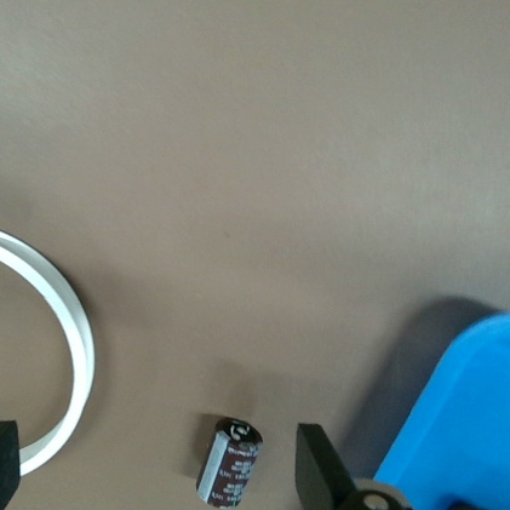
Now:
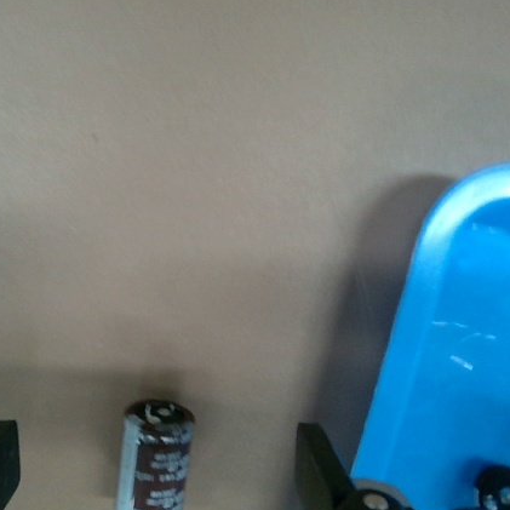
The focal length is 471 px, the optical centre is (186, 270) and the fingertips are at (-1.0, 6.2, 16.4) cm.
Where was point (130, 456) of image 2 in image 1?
[217, 458]
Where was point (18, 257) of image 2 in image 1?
[157, 314]
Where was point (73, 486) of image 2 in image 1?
[171, 469]
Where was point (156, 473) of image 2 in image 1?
[234, 473]
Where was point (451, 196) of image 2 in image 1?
[475, 330]
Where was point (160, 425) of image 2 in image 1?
[241, 442]
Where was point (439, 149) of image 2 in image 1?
[474, 280]
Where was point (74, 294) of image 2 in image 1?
[191, 342]
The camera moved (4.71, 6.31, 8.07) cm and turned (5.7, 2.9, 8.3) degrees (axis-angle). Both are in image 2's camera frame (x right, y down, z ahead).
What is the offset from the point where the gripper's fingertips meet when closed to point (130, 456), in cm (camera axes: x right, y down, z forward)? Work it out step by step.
In image 1: (217, 458)
Lens distortion: small
With the camera's turn undone = (217, 458) rotated by (-5.7, -2.9, -8.3) degrees = (225, 509)
Parallax in x = 225 - 130 = 95 px
Pixels from centre = 225 - 186 = 39 px
Depth = (focal length · move right - pixels from centre · move ahead) / parallax = (471 · 4.71 - 39 · 8.07) / 95 = (2218.41 - 314.73) / 95 = 1903.68 / 95 = 20.0 cm
Right of the camera = (x - centre x) · depth / focal length = (130 - 186) · 20.0 / 471 = -2.4 cm
Down from the camera = (y - centre y) · depth / focal length = (456 - 270) · 20.0 / 471 = 7.9 cm
Offset = (right, down, depth) - fingertips = (-2.4, 7.9, 20.0) - (-1.0, 6.2, 16.4) = (-1.4, 1.7, 3.6) cm
Between the fingers? no
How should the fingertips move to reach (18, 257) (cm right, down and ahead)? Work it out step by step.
In image 1: (157, 314)
Lens distortion: small
With the camera's turn undone = (157, 314) rotated by (-5.7, -2.9, -8.3) degrees = (143, 368)
Parallax in x = 143 - 18 = 125 px
Pixels from centre = 143 - 186 = -43 px
Depth = (focal length · move right - pixels from centre · move ahead) / parallax = (471 · 4.71 - (-43) · 8.07) / 125 = (2218.41 - (-347.01)) / 125 = 2565.42 / 125 = 20.5 cm
Right of the camera = (x - centre x) · depth / focal length = (18 - 186) · 20.5 / 471 = -7.3 cm
Down from the camera = (y - centre y) · depth / focal length = (257 - 270) · 20.5 / 471 = -0.6 cm
Offset = (right, down, depth) - fingertips = (-7.3, -0.6, 20.5) - (-1.0, 6.2, 16.4) = (-6.3, -6.8, 4.1) cm
Between the fingers? no
